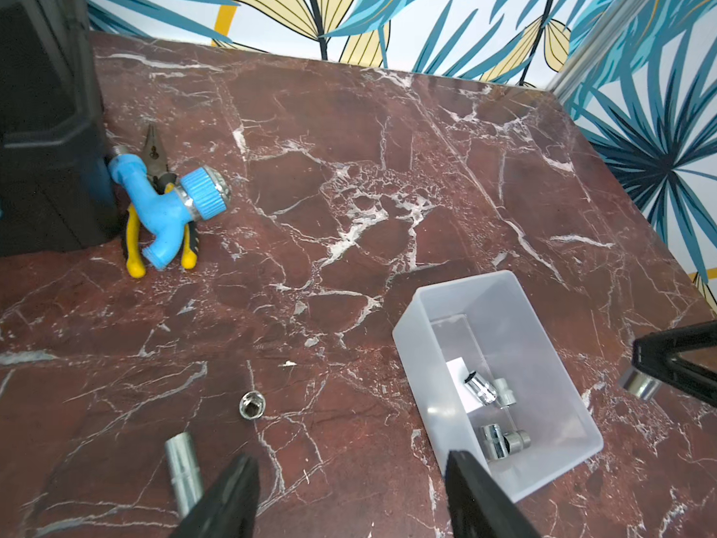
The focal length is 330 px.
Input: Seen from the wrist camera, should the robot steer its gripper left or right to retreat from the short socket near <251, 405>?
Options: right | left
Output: right
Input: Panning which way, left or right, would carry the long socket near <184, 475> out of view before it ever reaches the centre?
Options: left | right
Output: right
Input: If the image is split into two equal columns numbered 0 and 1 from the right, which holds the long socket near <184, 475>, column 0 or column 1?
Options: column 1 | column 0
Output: column 1
